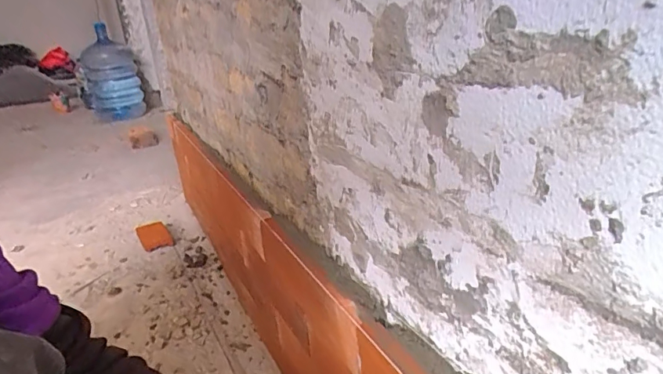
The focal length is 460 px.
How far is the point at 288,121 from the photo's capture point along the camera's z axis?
46.2 centimetres

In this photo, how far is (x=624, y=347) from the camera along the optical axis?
189 millimetres

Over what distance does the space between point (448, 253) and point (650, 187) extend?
0.429ft

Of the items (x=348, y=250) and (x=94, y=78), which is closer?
(x=348, y=250)

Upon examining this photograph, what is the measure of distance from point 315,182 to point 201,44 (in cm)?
41.2

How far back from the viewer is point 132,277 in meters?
0.932

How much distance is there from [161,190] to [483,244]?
1.261m

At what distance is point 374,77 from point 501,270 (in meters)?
0.146

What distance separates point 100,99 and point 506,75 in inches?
108.56

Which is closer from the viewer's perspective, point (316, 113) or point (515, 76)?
point (515, 76)

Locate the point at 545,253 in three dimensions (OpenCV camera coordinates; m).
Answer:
(0.098, 0.031, 0.214)

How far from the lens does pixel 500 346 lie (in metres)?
0.258

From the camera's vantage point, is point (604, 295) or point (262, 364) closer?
point (604, 295)

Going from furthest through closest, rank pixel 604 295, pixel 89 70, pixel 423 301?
pixel 89 70 > pixel 423 301 > pixel 604 295

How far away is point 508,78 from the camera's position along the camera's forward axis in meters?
0.211

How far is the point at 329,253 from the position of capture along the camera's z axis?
453mm

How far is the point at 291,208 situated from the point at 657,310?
38.0 centimetres

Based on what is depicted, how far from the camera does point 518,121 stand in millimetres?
208

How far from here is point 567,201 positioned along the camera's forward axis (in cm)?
19.7

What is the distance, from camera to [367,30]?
0.965 ft

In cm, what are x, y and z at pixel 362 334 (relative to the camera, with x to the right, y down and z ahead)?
(2.4, 11.4, 35.7)

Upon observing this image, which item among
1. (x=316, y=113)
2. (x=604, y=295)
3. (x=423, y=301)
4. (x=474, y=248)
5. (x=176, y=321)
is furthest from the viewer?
(x=176, y=321)

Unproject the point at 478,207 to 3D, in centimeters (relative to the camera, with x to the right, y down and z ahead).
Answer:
(7.8, 1.1, 24.7)
